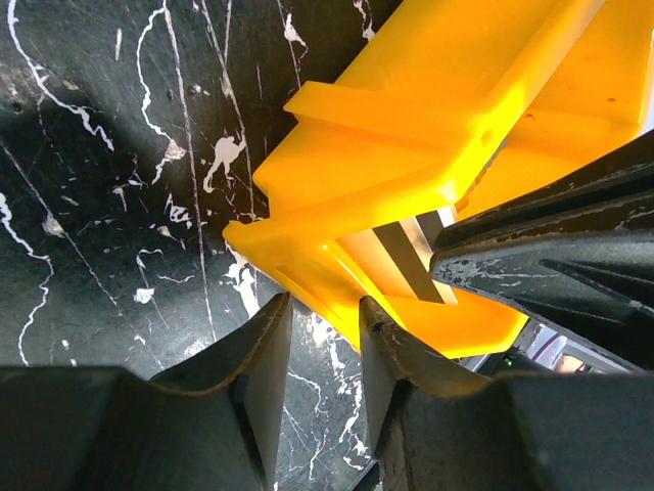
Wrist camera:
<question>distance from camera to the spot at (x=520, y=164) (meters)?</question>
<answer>0.220 m.</answer>
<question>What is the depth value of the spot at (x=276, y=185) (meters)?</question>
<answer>0.131 m.</answer>
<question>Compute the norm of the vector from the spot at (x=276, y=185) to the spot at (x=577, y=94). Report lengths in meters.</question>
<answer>0.165 m.</answer>
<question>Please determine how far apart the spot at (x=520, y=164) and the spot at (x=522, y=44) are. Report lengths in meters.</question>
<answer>0.127 m.</answer>
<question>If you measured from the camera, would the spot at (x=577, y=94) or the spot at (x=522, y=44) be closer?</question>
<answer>The spot at (x=522, y=44).</answer>
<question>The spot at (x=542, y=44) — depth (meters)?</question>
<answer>0.098 m.</answer>
